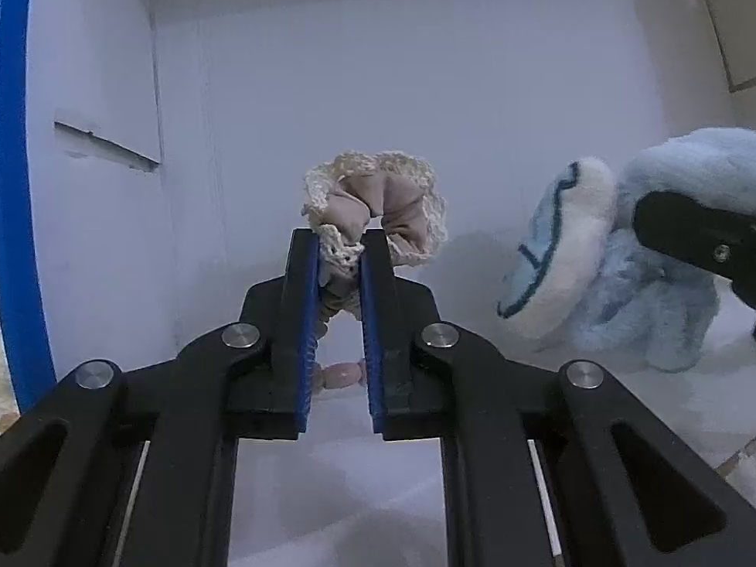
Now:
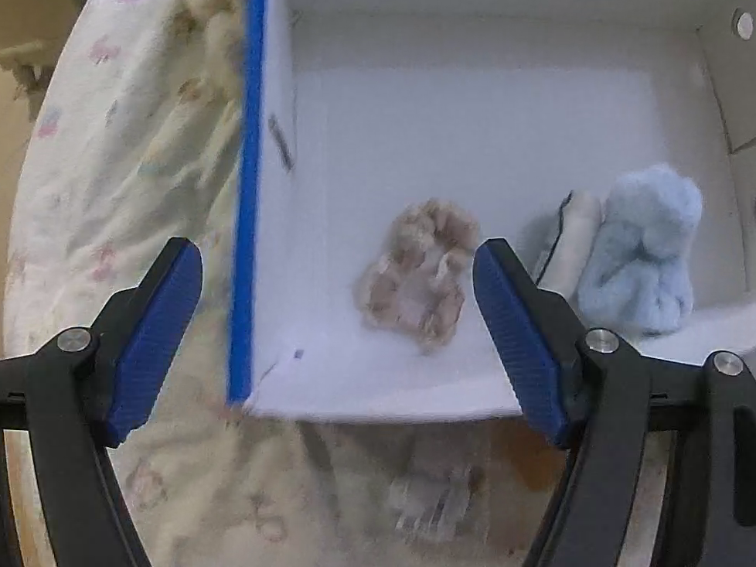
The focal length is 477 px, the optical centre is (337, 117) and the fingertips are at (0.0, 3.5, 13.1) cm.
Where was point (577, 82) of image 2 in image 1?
[543, 4]
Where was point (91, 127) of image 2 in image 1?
out of view
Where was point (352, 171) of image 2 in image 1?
[243, 157]
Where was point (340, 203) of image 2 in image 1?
[232, 206]
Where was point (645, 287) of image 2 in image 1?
[659, 319]
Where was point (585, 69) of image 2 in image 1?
out of view
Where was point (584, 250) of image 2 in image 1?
[590, 270]
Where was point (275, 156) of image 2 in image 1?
[97, 159]
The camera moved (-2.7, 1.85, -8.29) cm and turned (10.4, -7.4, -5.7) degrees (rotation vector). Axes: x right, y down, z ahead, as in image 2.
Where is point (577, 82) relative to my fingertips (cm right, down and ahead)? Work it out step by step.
In image 1: (543, 4)
Lens distortion: too large to triangulate
Depth ≈ 29.4 cm
Right of the camera ≈ 16.3 cm
Down from the camera ≈ -2.4 cm
Offset = (right, down, depth) − fingertips = (16.3, -2.4, 29.4) − (0.0, 3.5, 13.1) = (16.3, -5.9, 16.3) cm
Between the fingers? no
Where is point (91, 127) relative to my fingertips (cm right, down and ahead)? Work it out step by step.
In image 1: out of view, so can't triangulate
Depth ≈ 30.3 cm
Right of the camera ≈ -17.2 cm
Down from the camera ≈ 0.7 cm
Offset = (right, down, depth) − fingertips = (-17.2, 0.7, 30.3) − (0.0, 3.5, 13.1) = (-17.2, -2.8, 17.2) cm
Between the fingers? no
